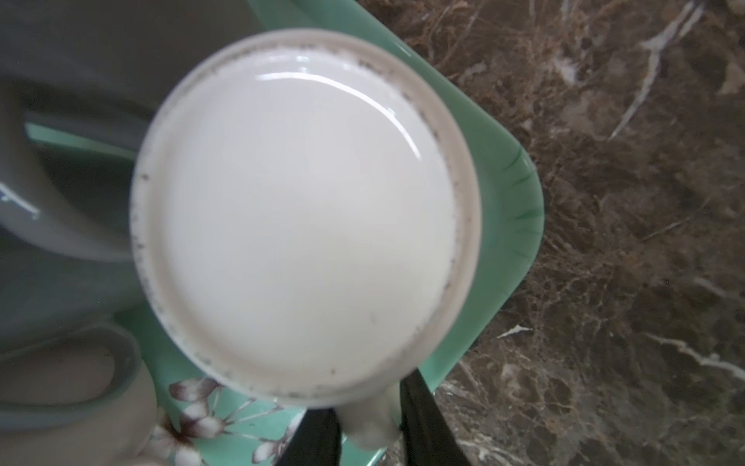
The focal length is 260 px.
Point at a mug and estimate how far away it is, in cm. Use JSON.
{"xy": [306, 202], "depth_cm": 5.6}
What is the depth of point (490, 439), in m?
0.14
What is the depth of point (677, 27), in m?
0.13
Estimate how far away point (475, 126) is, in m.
0.12
